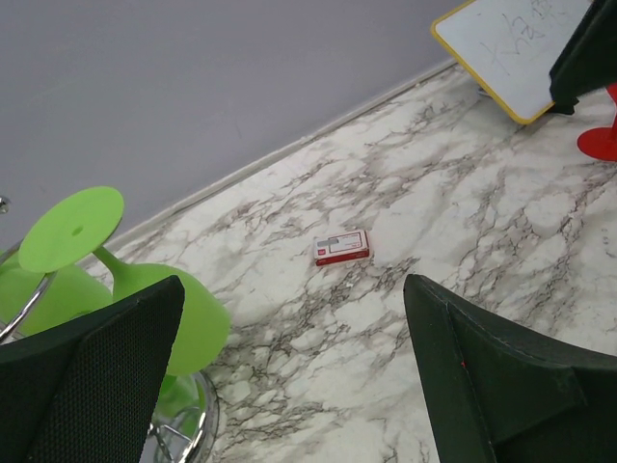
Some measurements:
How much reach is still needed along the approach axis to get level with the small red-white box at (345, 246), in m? 0.218 m
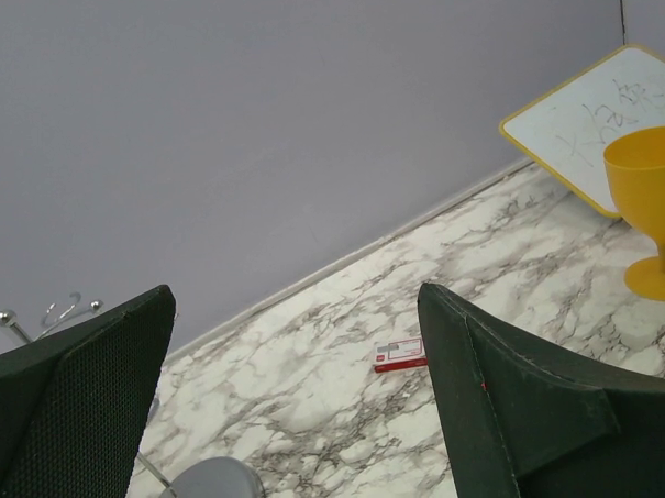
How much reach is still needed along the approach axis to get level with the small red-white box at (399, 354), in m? 0.147 m
